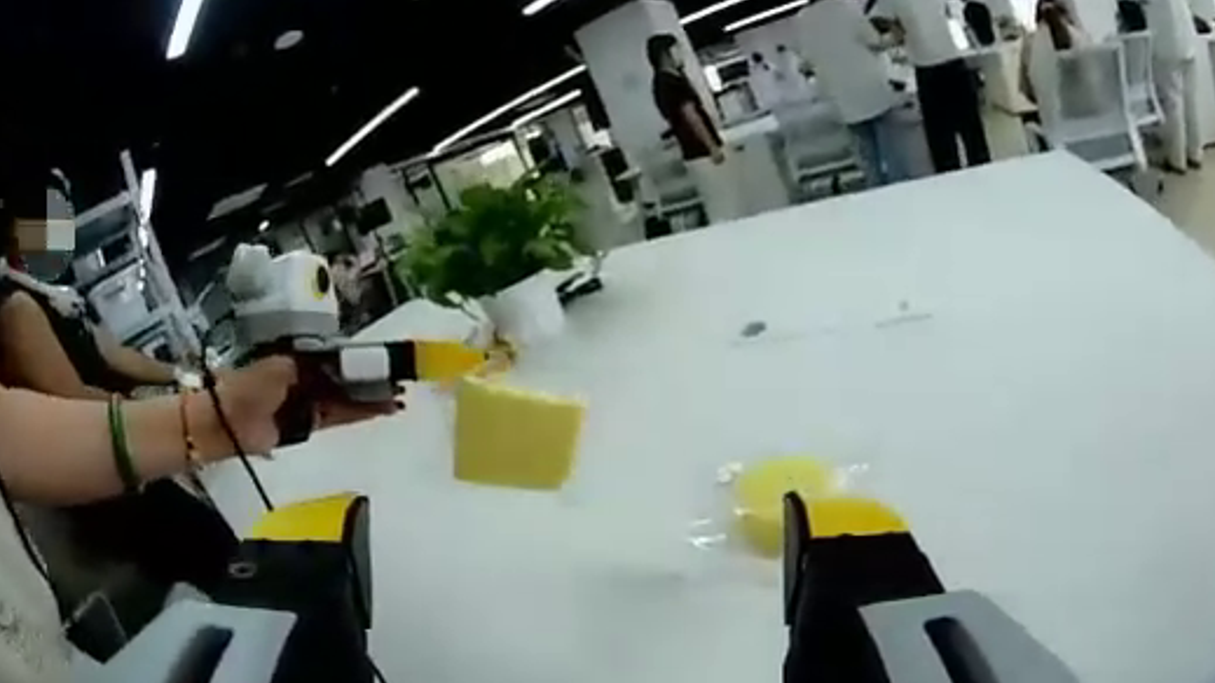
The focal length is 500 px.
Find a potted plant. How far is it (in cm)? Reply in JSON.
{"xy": [490, 251], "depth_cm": 81.9}
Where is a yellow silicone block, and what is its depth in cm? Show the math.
Pixel: (516, 433)
Edge pixels: (457, 427), (577, 445)
Apparent span = sqrt((577 - 457)^2 + (445 - 427)^2) = 121 px
Actual span: about 8.1 cm
Distance = focal length * actual span / apparent span = 500 * 8.1 / 121 = 33.5 cm
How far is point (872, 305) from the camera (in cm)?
56.4
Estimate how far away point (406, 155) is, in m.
5.314
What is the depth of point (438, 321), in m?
1.511
